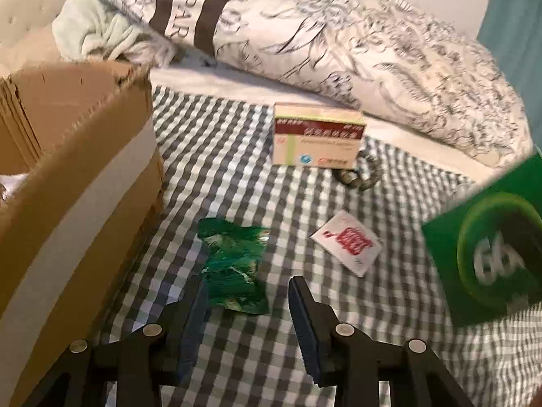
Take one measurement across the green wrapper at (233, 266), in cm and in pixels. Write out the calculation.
Physical size ≈ 7.3 cm
Edge pixels: (233, 222), (233, 310)
Size in the image = 310 − 222 = 88 px
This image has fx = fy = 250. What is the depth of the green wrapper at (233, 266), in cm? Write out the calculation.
Distance from the camera = focal length × physical size / size in the image = 250 × 7.3 / 88 = 20.7 cm
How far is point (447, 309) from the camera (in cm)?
20.0
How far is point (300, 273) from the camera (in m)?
0.22
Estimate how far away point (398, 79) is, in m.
0.32
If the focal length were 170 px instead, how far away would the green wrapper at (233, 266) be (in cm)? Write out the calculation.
Distance from the camera = focal length × physical size / size in the image = 170 × 7.3 / 88 = 14.1 cm
